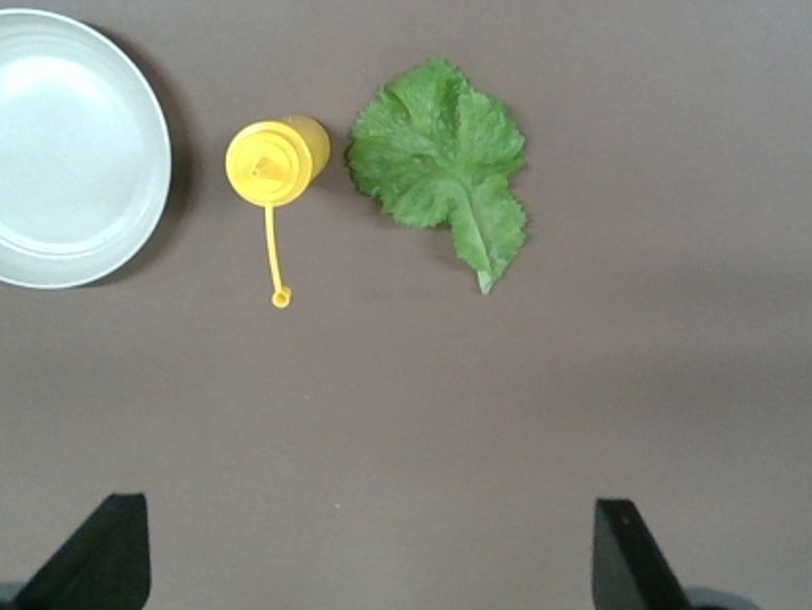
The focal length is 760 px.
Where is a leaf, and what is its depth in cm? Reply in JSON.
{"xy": [437, 146], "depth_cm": 54.5}
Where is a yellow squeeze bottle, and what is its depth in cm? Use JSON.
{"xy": [276, 158], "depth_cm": 40.9}
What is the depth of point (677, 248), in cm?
57.1
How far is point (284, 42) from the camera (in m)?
0.546
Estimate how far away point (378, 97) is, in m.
0.543
